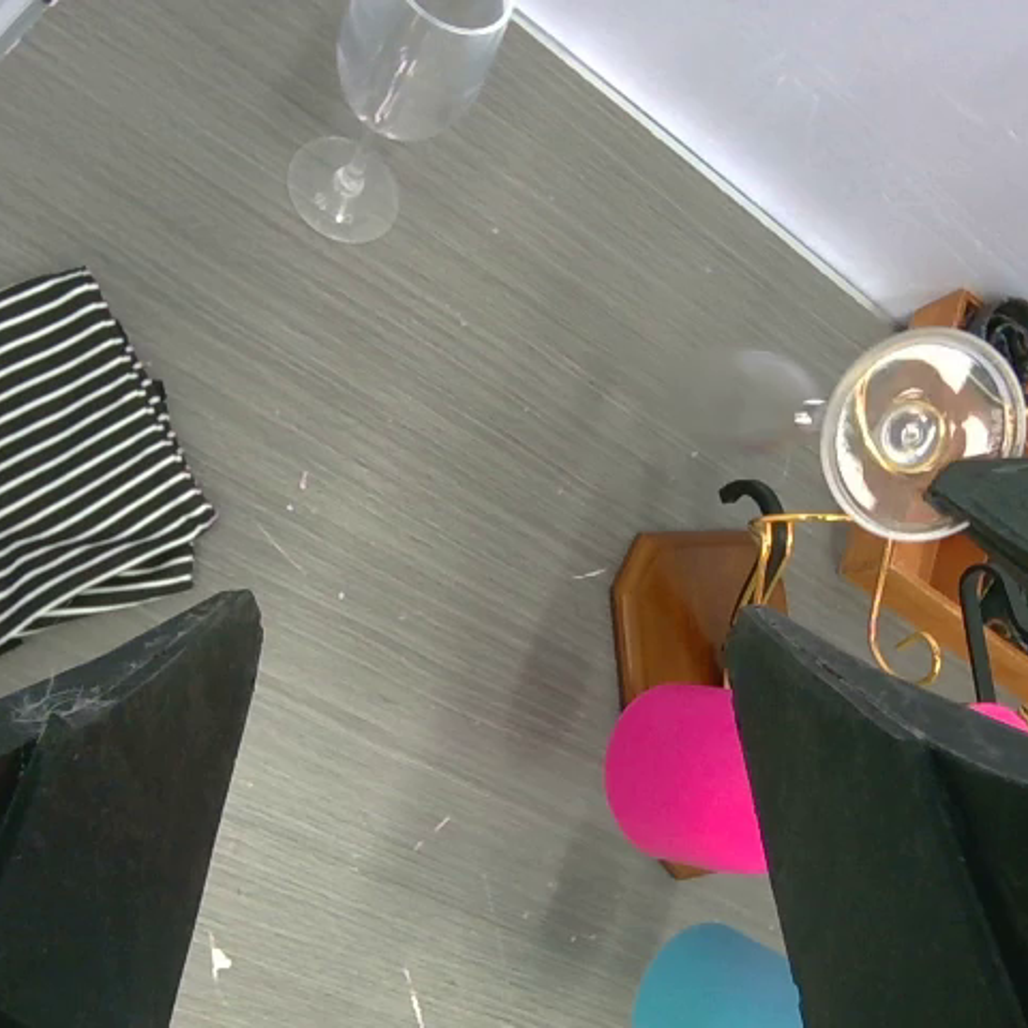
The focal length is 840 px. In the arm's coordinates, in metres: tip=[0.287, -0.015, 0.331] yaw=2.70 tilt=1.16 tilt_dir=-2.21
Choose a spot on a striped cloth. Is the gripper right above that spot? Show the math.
Striped cloth: at (11, 493)
Going straight down, the gripper lands at: (235, 680)
Offset right in the image ≈ -0.111 m
Offset up in the image ≈ 0.083 m
Image right, in the arm's axes = (cos(yaw), sin(yaw)) = (cos(2.70), sin(2.70)) = (-0.904, 0.427)
Image up, in the arm's axes = (-sin(yaw), cos(yaw)) = (-0.427, -0.904)
Move = offset right × image right + offset up × image up = -0.111 × (-0.904, 0.427) + 0.083 × (-0.427, -0.904) = (0.065, -0.122) m
Goal = tip + move = (0.287, -0.015) + (0.065, -0.122) = (0.352, -0.137) m
Distance to move = √(0.065² + (-0.122)²) = 0.138 m
Lined up (within 0.02 m)? 0.138 ≥ 0.02, so no
